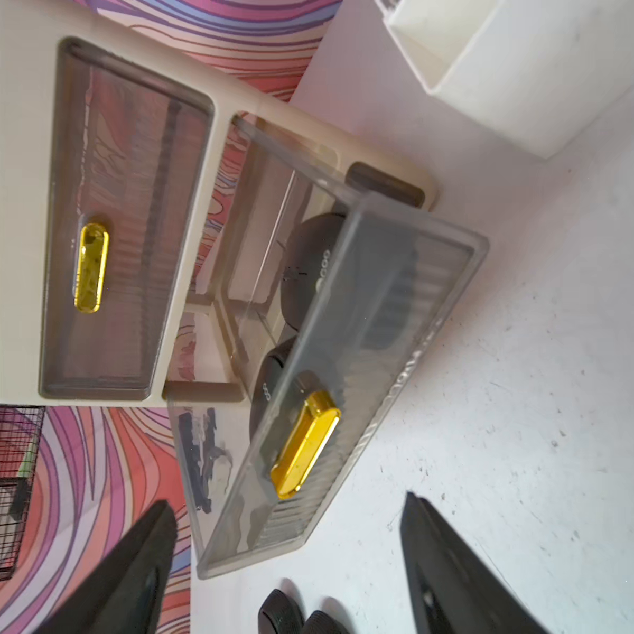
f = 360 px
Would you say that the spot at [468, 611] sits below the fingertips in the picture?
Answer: Yes.
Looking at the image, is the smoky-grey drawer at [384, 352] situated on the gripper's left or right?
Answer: Horizontally, the smoky-grey drawer at [384, 352] is offset from the gripper to the right.
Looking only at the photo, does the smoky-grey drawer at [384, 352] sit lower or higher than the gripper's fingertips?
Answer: In the photo, the smoky-grey drawer at [384, 352] appears higher than the gripper's fingertips.
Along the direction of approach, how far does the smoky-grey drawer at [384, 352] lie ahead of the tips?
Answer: Looking down the gripper's axis, the fingertips are behind the smoky-grey drawer at [384, 352] by 57 mm.
